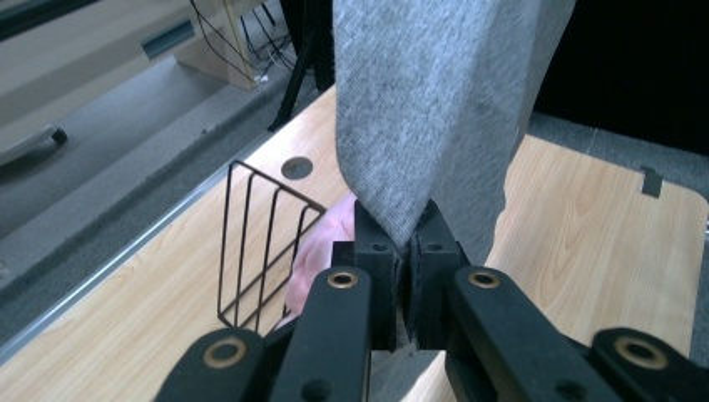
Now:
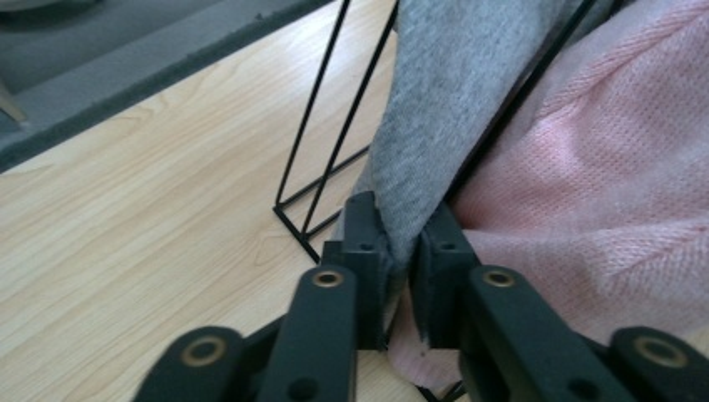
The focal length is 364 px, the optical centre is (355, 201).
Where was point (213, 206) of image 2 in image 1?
[181, 323]
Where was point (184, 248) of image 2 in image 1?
[167, 354]
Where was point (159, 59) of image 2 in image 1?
[121, 186]
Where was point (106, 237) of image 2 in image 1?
[116, 358]
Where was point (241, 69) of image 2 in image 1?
[187, 225]
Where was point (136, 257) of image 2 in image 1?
[137, 366]
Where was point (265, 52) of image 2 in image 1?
[201, 210]
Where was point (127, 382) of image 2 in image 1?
out of view
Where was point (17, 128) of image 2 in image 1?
out of view
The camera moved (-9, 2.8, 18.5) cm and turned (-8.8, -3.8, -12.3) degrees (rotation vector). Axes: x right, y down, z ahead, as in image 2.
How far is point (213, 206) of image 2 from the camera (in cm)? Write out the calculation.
Same point in image 1: (181, 323)
Lens distortion: small
With the camera's turn undone = (181, 323) rotated by (8.8, 3.8, 12.3) degrees = (200, 227)
Parallax in y = 227 - 206 = 21 px
Pixels from centre = 227 - 201 = 26 px
Depth = (focal length × move down - pixels from centre × move ahead) / parallax = (364 × 2.8 - 26 × 18.5) / 21 = (1019.2 - 481) / 21 = 538.2 / 21 = 25.6 cm
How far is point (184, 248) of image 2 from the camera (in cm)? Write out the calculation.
Same point in image 1: (167, 354)
Lens distortion: small
With the camera's turn undone = (167, 354) rotated by (8.8, 3.8, 12.3) degrees = (183, 251)
Parallax in y = 251 - 248 = 3 px, too small to triangulate
Depth by eye ≈ 23.9 cm
